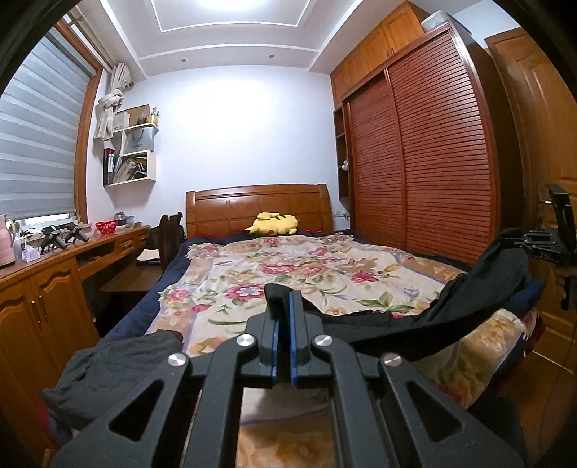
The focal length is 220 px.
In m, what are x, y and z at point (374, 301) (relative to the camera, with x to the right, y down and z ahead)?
(0.330, 0.234, 0.762)

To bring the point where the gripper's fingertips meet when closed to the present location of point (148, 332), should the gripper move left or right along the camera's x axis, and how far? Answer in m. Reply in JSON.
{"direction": "left", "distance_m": 0.449}

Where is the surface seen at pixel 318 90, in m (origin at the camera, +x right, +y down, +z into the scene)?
(0.382, -1.788, 2.203)

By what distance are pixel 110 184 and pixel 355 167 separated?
7.862 feet

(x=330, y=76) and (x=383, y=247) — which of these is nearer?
(x=383, y=247)

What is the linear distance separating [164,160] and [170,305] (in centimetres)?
176.8

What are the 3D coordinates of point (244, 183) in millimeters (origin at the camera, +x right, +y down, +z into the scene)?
(-424, -565, 2184)

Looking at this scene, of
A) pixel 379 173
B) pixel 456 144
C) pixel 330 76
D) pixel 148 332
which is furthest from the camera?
pixel 330 76

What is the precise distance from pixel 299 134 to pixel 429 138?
60.01 inches

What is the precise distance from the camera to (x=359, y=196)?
193.9 centimetres

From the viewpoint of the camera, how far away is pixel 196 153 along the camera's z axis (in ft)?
6.616

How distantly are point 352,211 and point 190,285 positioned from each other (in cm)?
159.3

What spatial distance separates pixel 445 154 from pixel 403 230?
617mm

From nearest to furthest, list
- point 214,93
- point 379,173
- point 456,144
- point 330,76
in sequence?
point 456,144
point 379,173
point 214,93
point 330,76

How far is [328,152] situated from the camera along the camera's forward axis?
7.700 ft

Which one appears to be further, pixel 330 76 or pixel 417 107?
pixel 330 76

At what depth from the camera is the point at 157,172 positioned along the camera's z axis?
1938mm

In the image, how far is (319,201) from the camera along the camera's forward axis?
2.313 metres

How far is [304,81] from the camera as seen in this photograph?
84.73 inches

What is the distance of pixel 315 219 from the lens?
89.79 inches

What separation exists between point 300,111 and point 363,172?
3.505 feet

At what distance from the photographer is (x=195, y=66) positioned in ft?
5.914

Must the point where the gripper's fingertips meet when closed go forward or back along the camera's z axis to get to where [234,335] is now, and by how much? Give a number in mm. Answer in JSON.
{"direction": "forward", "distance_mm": 473}

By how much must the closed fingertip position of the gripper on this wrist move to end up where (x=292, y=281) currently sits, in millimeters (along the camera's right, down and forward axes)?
(30, 166, 914)

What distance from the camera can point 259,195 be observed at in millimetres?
2170

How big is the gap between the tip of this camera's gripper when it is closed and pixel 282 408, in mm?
345

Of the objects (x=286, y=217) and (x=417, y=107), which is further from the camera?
(x=286, y=217)
